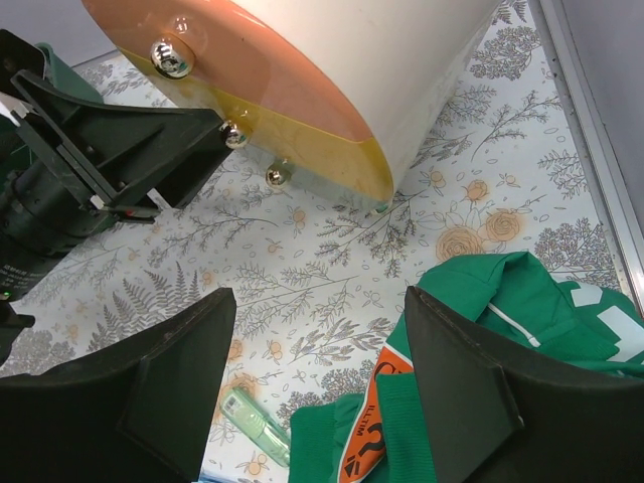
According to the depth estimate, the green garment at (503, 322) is 272 mm from the camera.
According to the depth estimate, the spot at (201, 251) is 426 mm from the camera.
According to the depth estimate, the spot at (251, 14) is 163 mm from the camera.
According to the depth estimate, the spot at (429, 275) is 305 mm from the camera.
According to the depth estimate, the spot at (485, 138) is 364 mm from the camera.
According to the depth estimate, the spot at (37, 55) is 293 mm from the camera.
